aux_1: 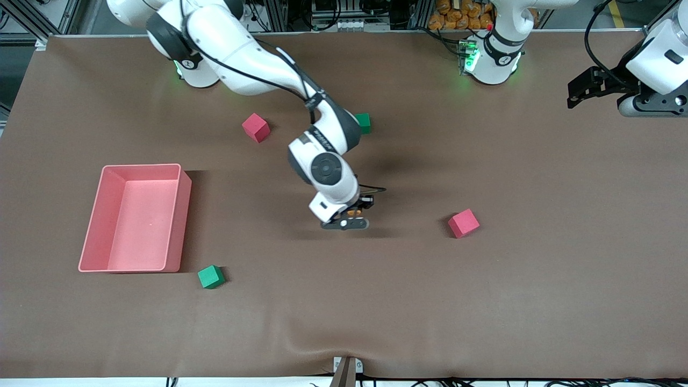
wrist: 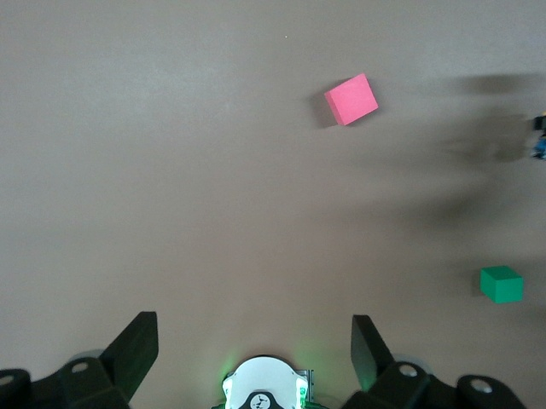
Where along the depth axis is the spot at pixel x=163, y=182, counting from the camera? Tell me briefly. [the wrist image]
620 mm or so.
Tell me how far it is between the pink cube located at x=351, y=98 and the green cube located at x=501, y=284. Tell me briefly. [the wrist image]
It's about 441 mm.
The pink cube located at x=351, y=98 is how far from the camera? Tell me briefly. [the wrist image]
Approximately 515 mm.
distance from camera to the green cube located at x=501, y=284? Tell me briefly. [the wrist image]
It's about 605 mm away.
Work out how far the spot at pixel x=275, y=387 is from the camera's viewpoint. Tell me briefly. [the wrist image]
That's 668 mm.
